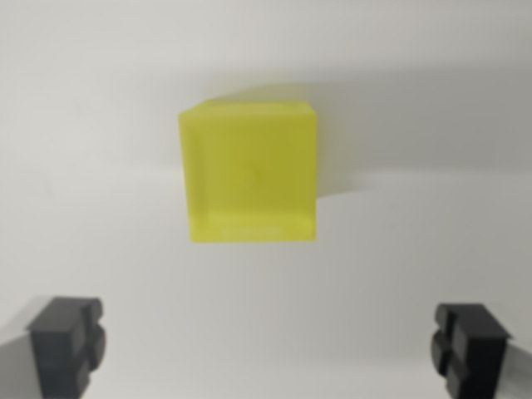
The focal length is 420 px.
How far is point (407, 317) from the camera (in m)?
0.251
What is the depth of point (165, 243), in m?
0.234
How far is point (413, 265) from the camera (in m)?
0.240
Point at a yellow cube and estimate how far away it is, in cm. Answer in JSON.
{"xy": [250, 153], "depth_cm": 16.7}
